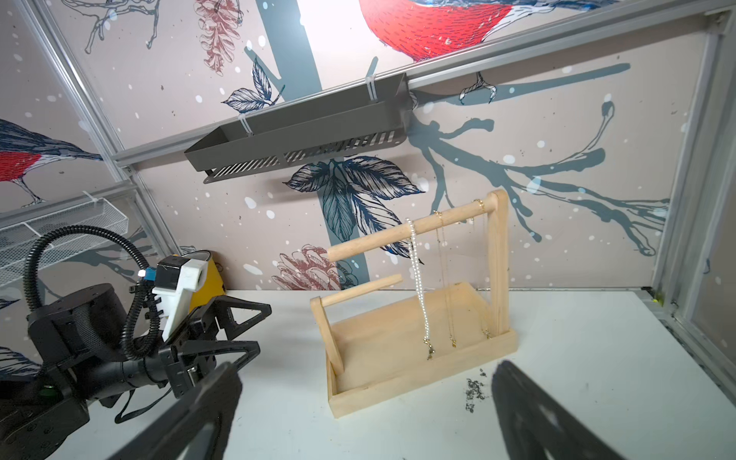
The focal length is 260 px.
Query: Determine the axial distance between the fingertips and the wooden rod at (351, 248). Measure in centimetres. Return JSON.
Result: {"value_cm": 20.5}
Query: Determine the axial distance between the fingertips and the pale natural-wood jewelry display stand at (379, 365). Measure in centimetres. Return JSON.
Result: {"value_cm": 24.0}
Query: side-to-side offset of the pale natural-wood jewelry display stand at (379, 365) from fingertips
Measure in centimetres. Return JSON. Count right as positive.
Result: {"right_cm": 2.1}
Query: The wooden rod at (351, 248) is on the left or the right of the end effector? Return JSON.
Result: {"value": "left"}
